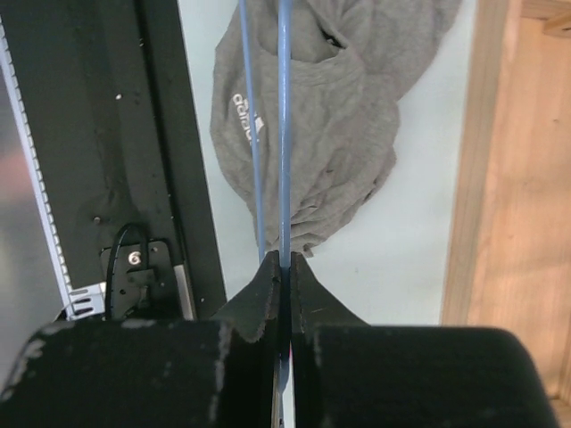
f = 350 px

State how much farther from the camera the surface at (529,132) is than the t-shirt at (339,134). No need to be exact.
0.13 m.

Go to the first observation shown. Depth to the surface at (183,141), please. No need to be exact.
0.38 m.

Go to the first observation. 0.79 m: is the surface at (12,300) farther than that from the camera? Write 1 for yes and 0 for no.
0

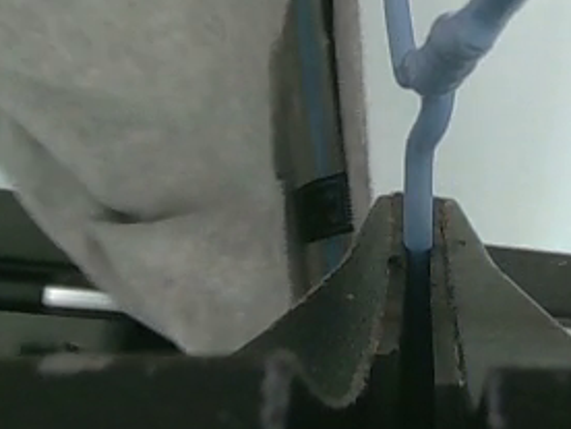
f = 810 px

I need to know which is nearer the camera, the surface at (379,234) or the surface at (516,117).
The surface at (379,234).

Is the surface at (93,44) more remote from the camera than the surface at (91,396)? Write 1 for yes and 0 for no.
1

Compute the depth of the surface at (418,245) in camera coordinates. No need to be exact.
0.11 m.

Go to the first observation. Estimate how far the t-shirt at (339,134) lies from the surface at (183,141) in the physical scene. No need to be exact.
0.17 m.

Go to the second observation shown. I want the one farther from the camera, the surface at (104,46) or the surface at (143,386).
The surface at (104,46).

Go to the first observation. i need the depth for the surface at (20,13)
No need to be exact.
0.32 m.

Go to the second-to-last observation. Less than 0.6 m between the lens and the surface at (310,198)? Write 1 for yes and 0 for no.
1

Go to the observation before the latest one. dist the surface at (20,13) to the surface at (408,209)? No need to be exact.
0.45 m.

